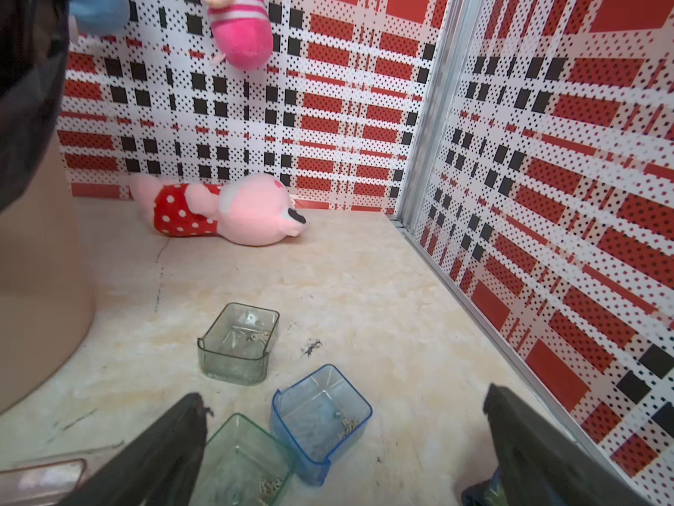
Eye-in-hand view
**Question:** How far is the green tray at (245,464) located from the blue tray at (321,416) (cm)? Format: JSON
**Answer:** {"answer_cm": 6.0}

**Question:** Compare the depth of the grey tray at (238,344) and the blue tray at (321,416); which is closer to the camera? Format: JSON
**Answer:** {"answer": "blue tray"}

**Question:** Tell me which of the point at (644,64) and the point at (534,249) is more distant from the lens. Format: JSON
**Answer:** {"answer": "point at (534,249)"}

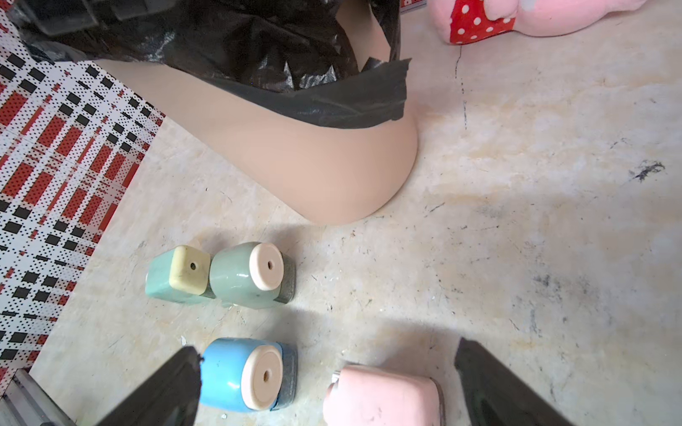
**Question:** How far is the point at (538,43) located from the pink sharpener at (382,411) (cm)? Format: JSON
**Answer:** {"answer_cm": 40.9}

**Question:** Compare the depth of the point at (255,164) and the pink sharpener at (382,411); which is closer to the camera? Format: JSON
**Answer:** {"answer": "pink sharpener at (382,411)"}

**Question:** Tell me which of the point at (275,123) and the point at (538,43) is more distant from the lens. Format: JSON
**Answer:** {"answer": "point at (538,43)"}

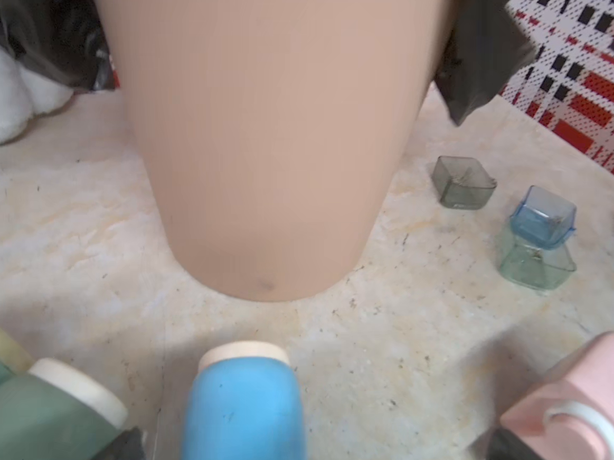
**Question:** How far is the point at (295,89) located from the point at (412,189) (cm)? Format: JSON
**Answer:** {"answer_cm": 28.2}

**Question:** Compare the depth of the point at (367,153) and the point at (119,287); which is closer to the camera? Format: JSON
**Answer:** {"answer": "point at (367,153)"}

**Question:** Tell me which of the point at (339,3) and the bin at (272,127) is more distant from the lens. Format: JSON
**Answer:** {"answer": "bin at (272,127)"}

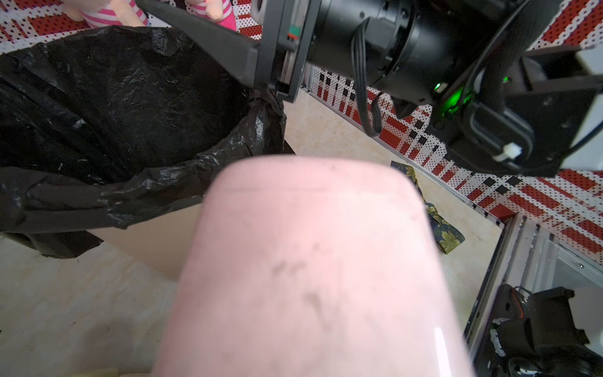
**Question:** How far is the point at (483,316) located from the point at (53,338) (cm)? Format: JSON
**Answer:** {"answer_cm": 68.9}

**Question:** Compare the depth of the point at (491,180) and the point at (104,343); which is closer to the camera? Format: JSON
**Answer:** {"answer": "point at (104,343)"}

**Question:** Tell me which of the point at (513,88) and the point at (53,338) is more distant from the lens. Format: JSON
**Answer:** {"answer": "point at (53,338)"}

